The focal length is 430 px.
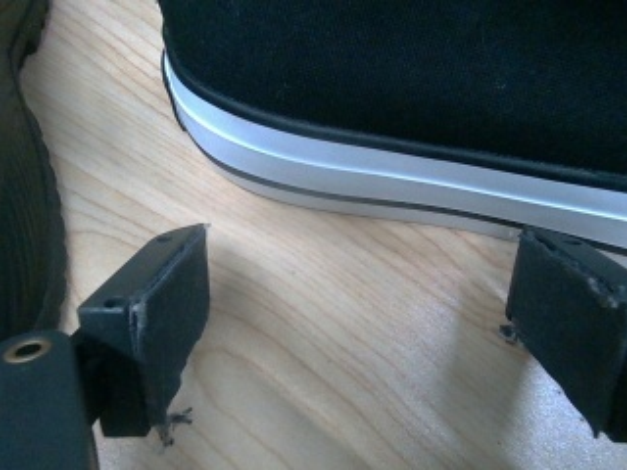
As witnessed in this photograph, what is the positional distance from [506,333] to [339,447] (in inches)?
1.82

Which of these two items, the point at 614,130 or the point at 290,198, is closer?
the point at 614,130

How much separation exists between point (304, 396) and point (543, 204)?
66mm

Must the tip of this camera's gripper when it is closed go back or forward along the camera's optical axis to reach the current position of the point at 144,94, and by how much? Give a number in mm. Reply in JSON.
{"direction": "forward", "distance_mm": 27}

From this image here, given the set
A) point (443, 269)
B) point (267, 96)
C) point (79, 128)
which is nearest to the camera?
point (267, 96)

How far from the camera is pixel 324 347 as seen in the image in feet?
0.324

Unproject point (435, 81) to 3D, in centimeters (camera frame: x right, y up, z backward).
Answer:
(2.3, 2.8, -7.8)

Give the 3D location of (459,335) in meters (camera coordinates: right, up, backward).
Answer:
(0.034, -0.024, -0.099)

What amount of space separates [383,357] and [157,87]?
11.2 centimetres

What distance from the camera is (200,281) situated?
8.6 centimetres

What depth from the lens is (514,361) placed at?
96mm

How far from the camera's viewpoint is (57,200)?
11.9cm

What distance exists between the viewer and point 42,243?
0.325 ft

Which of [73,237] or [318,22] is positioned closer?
[318,22]

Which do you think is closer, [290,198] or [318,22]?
[318,22]

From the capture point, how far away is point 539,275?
0.077 metres

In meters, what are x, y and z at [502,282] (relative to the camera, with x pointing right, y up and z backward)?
(0.047, -0.012, -0.105)

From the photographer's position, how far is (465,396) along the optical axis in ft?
0.304

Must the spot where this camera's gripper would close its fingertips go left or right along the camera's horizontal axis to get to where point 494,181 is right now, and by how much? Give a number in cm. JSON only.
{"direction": "right", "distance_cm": 2.8}

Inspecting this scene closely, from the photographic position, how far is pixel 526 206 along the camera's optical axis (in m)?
0.092

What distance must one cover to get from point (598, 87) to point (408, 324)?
6.1 centimetres

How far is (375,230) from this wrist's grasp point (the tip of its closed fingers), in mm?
10

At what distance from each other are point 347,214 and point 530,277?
0.163 ft

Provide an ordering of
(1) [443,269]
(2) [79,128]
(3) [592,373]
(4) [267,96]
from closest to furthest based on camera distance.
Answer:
(3) [592,373], (4) [267,96], (1) [443,269], (2) [79,128]

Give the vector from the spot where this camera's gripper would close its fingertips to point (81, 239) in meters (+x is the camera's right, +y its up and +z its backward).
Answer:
(-0.072, 0.005, -0.002)

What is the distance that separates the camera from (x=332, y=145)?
0.090 meters

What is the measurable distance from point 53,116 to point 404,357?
0.422 feet
